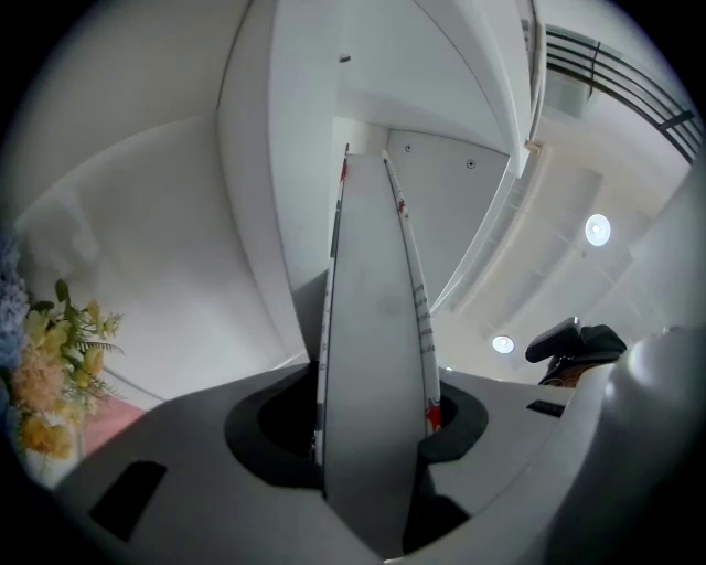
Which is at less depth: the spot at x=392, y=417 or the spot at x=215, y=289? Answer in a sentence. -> The nearer one is the spot at x=392, y=417.
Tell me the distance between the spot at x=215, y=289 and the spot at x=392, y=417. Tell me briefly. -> About 27 cm, straight-line.
